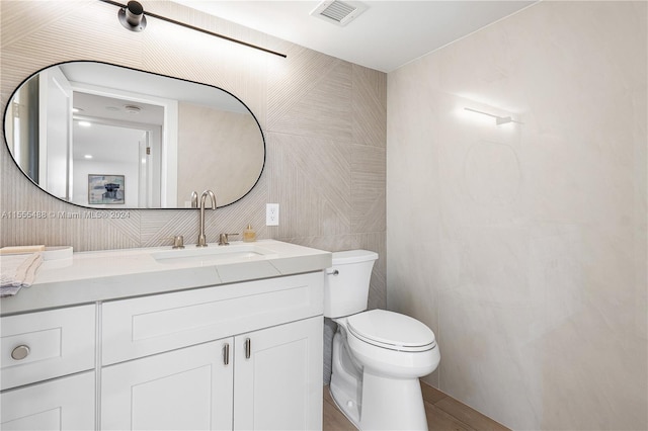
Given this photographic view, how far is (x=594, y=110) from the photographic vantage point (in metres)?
1.40

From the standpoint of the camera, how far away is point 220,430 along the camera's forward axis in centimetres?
121

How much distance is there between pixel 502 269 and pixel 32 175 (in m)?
2.18

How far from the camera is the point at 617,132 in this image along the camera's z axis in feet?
4.41

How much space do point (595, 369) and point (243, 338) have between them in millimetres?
1478

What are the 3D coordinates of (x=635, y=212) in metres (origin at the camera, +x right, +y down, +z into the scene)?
(1.22, -0.01, 1.30)

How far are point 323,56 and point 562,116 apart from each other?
1.35m

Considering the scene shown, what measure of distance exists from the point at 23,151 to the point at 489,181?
6.97 feet

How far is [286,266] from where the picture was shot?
1.35 meters

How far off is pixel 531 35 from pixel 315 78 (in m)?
1.15

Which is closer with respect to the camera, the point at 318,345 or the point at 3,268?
the point at 3,268

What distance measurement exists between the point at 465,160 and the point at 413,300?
960 millimetres

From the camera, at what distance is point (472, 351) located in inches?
73.8

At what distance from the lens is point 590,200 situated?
142cm

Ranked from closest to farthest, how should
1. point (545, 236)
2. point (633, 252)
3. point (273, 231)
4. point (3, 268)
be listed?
point (3, 268) → point (633, 252) → point (545, 236) → point (273, 231)

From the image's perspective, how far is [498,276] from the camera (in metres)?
1.76

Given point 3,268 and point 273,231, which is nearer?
point 3,268

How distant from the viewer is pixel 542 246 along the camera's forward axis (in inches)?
62.4

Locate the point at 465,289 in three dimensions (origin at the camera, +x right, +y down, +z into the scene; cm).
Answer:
(81, 43, 191)

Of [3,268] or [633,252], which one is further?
[633,252]

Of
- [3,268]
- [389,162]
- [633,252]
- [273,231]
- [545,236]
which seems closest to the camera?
[3,268]

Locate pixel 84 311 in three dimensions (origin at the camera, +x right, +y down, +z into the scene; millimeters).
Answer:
(-701, 280, 973)

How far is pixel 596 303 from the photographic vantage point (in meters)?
1.41
